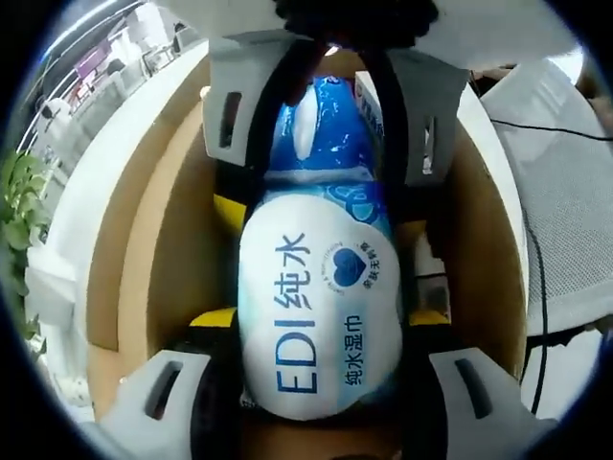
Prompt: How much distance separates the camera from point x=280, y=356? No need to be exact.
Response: 7 cm

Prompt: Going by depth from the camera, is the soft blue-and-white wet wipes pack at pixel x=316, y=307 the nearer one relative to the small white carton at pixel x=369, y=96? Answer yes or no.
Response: yes

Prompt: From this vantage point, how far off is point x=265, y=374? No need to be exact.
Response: 7 cm

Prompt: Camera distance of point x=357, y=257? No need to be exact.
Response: 9 cm

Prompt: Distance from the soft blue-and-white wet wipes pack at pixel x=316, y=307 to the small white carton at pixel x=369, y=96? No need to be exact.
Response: 16 cm

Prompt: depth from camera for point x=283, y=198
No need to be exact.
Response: 10 cm

